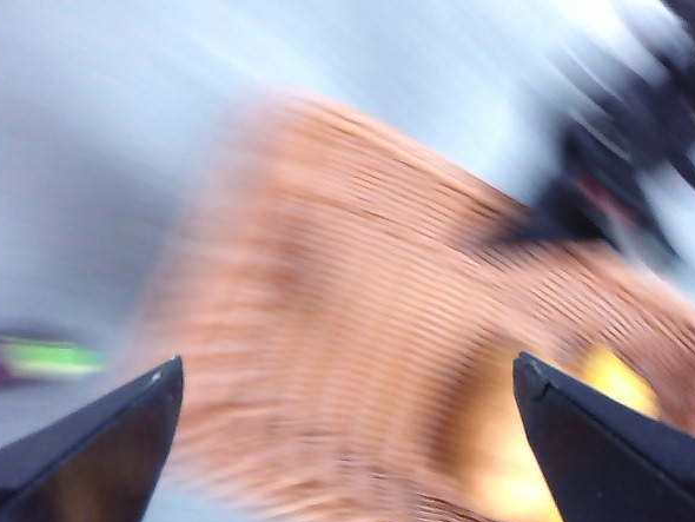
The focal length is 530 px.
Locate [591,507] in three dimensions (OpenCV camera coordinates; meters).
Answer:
(0.044, 0.045, 0.097)

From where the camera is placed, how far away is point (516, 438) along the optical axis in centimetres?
31.3

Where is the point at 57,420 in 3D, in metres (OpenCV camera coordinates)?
(-0.189, 0.104, 0.350)

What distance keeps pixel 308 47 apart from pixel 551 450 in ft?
1.40

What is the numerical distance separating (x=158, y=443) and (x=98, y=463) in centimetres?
2.1

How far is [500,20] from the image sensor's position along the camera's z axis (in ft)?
1.75

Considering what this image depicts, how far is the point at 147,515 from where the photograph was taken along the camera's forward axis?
34.7 centimetres

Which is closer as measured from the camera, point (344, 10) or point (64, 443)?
point (64, 443)

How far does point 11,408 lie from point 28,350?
0.04m

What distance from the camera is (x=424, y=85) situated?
0.49 metres

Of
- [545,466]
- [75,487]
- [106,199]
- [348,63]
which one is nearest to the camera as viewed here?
[75,487]

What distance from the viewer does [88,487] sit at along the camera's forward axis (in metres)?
0.09

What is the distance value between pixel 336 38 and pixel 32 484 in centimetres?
46.6

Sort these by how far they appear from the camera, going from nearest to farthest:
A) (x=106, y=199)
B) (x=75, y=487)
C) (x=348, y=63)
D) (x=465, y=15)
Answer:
(x=75, y=487) < (x=106, y=199) < (x=348, y=63) < (x=465, y=15)

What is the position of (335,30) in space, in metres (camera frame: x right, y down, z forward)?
(-0.011, -0.207, 0.482)

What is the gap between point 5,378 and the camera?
1.130ft

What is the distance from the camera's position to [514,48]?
529 mm

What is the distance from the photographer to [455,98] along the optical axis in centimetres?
49.6

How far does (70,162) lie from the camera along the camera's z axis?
379mm

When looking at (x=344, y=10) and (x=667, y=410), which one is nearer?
(x=667, y=410)

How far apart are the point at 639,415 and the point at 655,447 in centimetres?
1.0

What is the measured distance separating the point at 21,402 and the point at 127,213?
5.51 inches

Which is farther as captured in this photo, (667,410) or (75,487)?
(667,410)
